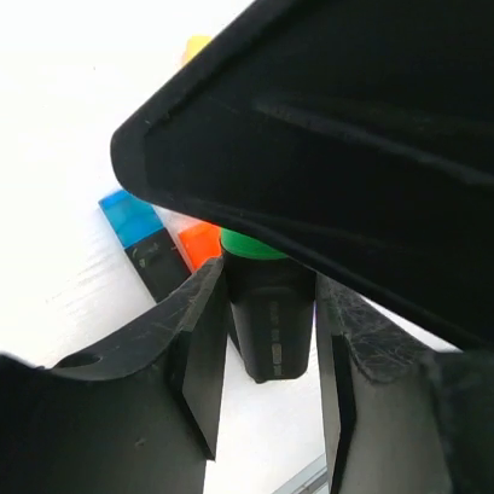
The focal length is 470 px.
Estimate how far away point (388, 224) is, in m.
0.075
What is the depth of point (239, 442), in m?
0.289
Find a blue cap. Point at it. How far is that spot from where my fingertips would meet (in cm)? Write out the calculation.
Where the fingertips would meet: pixel (273, 268), depth ≈ 14.9 cm
Blue cap: pixel (132, 216), depth ≈ 27.6 cm
Ahead = object depth − fingertip depth = 27.6 − 14.9 = 12.7 cm
Right of the fingertips ≈ -8.8 cm
Down from the fingertips ≈ -1.6 cm
Total distance = √(ahead² + right² + down²) = √(12.7² + (-8.8)² + (-1.6)²) = 15.5 cm
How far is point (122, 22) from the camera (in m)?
0.303
